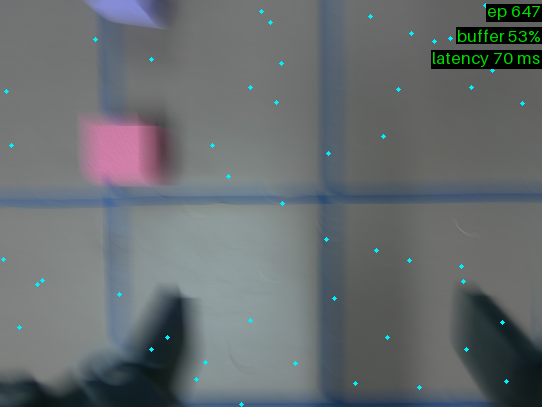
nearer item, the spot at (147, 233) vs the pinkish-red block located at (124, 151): the pinkish-red block located at (124, 151)
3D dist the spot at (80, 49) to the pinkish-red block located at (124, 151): 14.4 cm
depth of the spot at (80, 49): 49.7 cm
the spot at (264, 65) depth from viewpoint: 48.5 cm
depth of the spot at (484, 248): 48.9 cm
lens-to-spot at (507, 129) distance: 47.5 cm
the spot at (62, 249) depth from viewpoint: 52.1 cm
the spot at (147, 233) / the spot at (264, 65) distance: 22.8 cm
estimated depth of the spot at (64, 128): 50.7 cm
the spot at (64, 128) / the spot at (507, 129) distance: 48.6 cm
